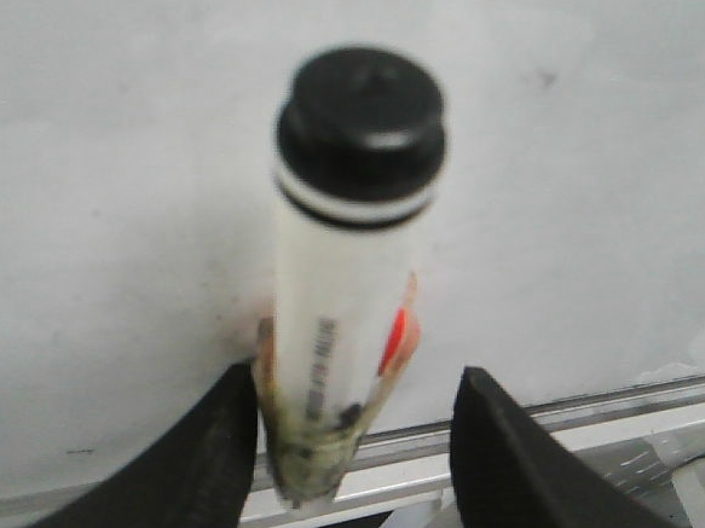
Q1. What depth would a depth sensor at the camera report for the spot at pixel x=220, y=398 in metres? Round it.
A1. ~0.10 metres

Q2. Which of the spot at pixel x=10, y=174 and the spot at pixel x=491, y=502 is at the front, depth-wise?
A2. The spot at pixel x=10, y=174

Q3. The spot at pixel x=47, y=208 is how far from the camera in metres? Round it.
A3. ~0.08 metres

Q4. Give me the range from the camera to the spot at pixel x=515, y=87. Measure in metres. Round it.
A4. ~0.08 metres

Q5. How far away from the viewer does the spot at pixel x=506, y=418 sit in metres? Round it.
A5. ~0.09 metres

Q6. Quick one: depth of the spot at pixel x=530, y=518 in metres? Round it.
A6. ~0.08 metres

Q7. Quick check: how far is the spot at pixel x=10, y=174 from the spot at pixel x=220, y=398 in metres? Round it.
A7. ~0.05 metres

